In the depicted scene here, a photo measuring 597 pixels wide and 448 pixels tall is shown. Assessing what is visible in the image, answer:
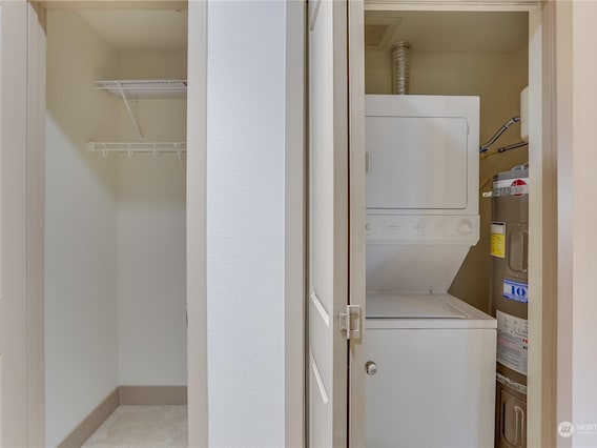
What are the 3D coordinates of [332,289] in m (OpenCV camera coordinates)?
(0.09, 0.16, 0.88)

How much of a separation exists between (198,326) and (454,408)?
104 cm

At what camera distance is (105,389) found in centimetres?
243

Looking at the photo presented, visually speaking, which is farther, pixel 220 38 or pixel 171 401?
pixel 171 401

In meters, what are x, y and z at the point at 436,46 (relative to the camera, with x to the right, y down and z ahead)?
(0.78, -1.01, 1.98)

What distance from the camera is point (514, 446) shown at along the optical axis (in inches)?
54.3

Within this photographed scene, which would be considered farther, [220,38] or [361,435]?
[220,38]

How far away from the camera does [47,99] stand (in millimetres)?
1883

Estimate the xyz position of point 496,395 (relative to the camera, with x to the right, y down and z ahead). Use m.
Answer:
(0.81, 0.70, 1.43)

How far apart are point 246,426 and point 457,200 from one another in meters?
1.25

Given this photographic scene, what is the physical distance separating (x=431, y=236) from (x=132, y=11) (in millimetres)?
2012

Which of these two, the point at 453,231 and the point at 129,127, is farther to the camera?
the point at 129,127

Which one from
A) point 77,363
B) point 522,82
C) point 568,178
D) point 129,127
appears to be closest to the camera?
point 568,178

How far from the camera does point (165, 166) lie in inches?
102

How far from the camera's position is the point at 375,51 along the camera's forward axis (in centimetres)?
203

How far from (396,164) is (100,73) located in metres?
2.08

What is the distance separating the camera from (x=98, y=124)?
234 centimetres

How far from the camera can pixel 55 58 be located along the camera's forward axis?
193 centimetres

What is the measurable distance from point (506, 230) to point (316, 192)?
2.79 feet

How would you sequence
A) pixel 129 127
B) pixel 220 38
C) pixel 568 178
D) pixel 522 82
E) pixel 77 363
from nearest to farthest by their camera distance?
1. pixel 568 178
2. pixel 220 38
3. pixel 522 82
4. pixel 77 363
5. pixel 129 127

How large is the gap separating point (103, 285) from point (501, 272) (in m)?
2.40

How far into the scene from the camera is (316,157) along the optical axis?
1145 millimetres

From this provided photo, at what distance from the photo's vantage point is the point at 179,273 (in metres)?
2.61
